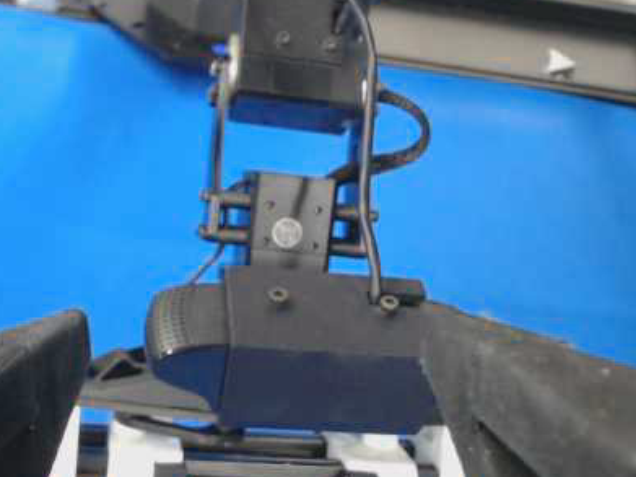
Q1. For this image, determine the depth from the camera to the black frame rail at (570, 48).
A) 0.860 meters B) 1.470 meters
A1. A

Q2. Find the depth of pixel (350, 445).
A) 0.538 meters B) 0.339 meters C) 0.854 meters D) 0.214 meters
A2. B

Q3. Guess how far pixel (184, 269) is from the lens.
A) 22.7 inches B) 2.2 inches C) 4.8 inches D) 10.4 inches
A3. A

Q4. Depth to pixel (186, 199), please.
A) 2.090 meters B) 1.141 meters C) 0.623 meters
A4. C

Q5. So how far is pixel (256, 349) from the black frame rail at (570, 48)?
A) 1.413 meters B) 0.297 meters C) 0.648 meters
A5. C

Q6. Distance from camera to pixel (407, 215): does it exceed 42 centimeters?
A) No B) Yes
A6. B

